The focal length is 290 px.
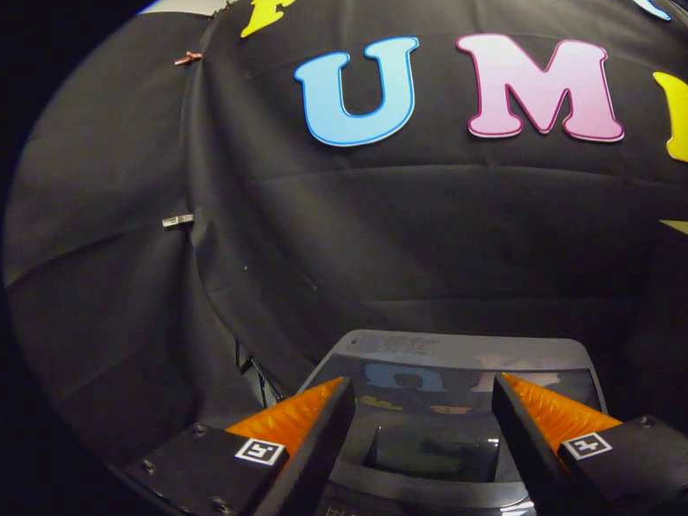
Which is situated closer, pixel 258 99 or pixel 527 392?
pixel 527 392

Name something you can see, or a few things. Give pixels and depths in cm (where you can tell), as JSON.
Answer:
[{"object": "black cloth wall", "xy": [424, 226], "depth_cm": 41.5}, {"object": "washing machine", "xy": [452, 446]}]

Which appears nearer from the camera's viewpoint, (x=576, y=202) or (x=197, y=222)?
(x=576, y=202)

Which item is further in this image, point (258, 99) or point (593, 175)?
point (258, 99)

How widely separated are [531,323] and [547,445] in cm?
42.0

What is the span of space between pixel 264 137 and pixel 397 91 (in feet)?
0.82

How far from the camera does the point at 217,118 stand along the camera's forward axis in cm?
50.8

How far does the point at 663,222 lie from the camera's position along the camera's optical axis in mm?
232

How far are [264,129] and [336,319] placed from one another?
42.4 cm

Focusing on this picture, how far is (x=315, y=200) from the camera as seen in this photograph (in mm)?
470

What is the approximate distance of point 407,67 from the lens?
33.7 cm

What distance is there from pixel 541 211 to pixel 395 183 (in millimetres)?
222

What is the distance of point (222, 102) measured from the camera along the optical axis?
1.611 ft

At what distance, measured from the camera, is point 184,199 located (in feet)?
1.96

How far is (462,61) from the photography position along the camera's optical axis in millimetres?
303

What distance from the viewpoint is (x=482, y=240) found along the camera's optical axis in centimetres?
38.6

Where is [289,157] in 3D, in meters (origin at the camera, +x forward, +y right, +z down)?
(0.465, -0.103, -0.193)

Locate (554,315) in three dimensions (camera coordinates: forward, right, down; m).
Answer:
(0.373, 0.338, 0.111)
